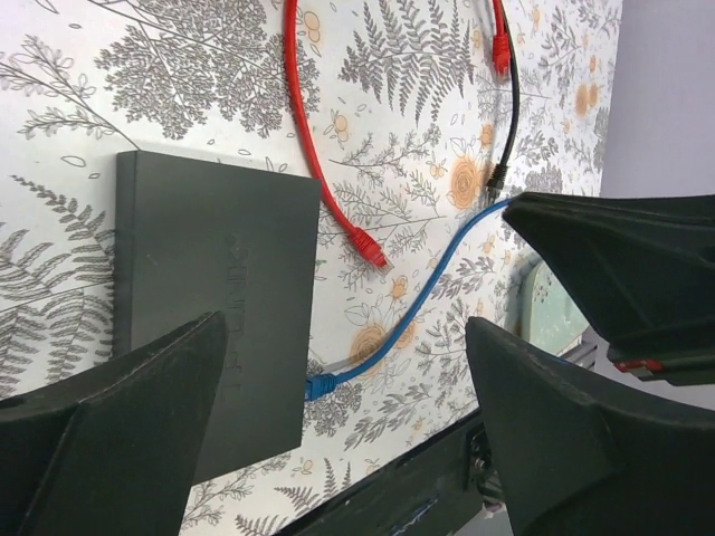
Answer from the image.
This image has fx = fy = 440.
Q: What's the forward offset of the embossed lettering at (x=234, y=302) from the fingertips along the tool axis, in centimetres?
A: ~4.5 cm
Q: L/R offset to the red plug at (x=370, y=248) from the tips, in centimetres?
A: Right by 1.5 cm
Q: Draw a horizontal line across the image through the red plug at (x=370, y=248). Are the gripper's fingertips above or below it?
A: Below
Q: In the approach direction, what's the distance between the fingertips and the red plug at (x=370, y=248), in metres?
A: ~0.123 m
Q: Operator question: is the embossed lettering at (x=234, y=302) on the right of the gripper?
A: No
